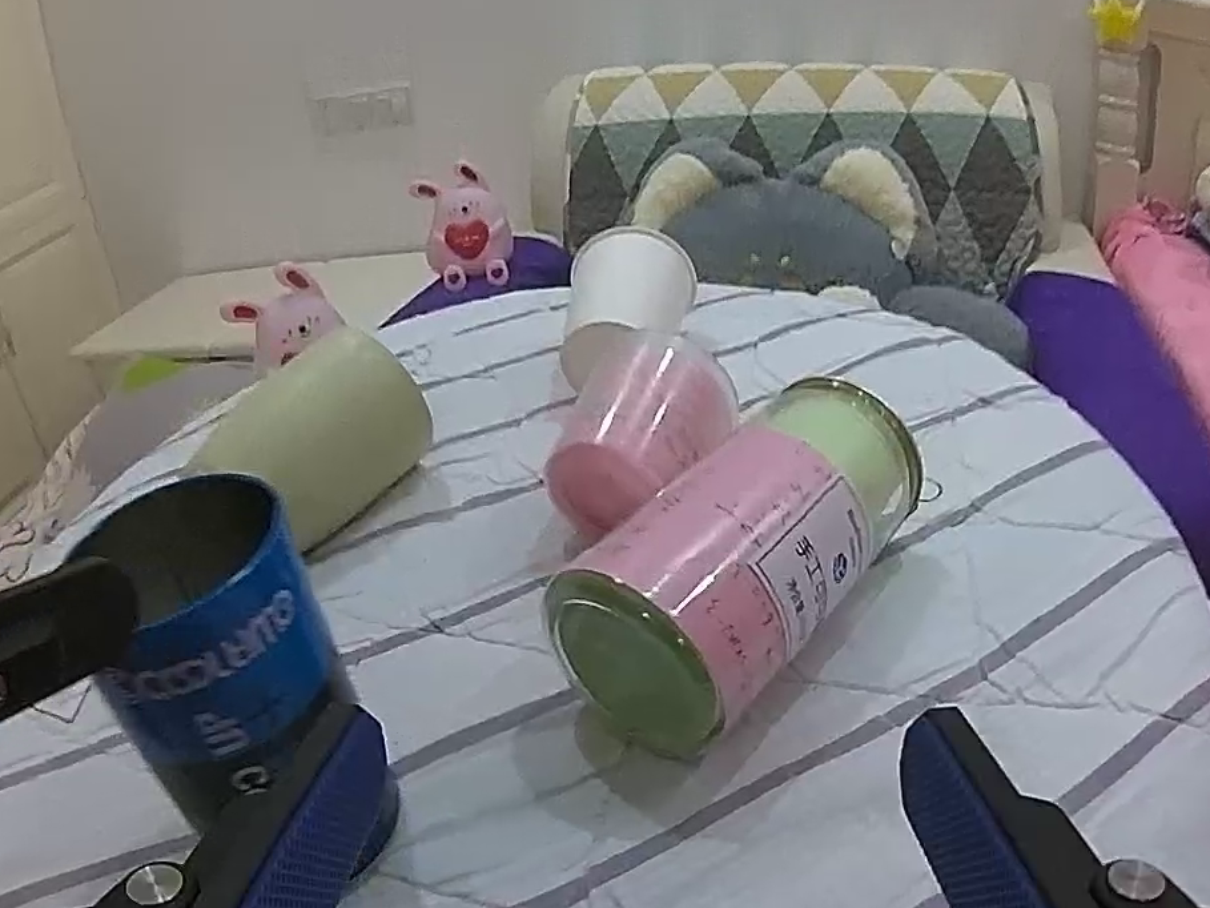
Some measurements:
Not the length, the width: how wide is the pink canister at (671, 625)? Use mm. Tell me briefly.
59 millimetres wide.
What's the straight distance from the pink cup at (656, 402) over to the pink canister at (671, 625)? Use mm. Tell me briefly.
roughly 123 millimetres
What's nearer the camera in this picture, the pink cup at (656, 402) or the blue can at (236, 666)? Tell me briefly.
The blue can is the nearer one.
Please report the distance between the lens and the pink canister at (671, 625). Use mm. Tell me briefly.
It's 203 millimetres away.
